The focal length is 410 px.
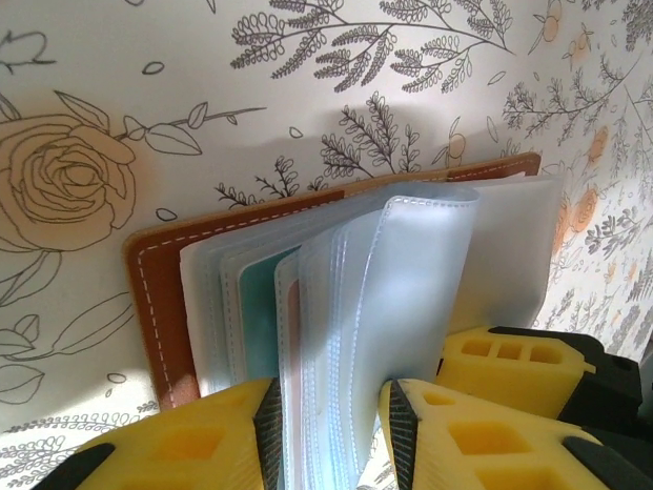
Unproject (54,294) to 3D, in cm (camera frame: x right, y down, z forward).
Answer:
(-5.5, 1.0, 8.2)

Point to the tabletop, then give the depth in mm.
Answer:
(85, 68), 74 mm

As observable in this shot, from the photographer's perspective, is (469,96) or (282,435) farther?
(469,96)

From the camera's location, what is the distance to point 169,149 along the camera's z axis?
0.286ft

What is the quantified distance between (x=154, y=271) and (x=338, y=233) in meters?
0.042

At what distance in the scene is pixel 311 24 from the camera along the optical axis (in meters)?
0.098

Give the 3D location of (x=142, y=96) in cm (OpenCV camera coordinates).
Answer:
(-3.6, -2.9, 8.1)

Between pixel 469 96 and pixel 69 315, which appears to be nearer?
pixel 69 315

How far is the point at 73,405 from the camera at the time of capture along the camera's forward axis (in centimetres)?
9.1

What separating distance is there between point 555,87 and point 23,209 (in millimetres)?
195

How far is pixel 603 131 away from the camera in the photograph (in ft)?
0.722

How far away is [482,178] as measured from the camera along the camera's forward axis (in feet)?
0.518

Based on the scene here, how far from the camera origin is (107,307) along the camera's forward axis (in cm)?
8.9

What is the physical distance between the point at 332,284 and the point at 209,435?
3.9cm

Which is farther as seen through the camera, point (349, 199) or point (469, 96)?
point (469, 96)

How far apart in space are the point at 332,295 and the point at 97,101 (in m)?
0.061

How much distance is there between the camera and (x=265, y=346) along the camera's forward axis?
0.096 m

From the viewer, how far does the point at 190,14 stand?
0.081 metres

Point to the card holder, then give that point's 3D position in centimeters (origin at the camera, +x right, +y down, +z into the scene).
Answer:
(159, 310), at (-3.9, 1.5, 9.5)
